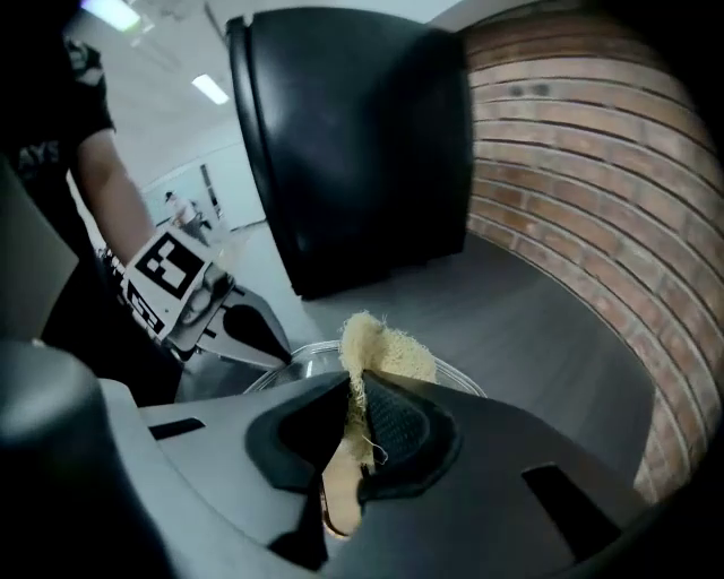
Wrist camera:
Which is farther out, the surface at (492,252) or the sponge near (379,351)?
1. the surface at (492,252)
2. the sponge near (379,351)
1

Who is nearer to the camera, the surface at (477,346) or the surface at (227,353)?
1. the surface at (477,346)
2. the surface at (227,353)
2

What depth does the camera see the surface at (510,205) at?
1. 359 mm
2. 118 mm
3. 68 mm
4. 206 mm
1

depth check: the surface at (369,425) vs the surface at (342,173), which is farther
1. the surface at (342,173)
2. the surface at (369,425)
1

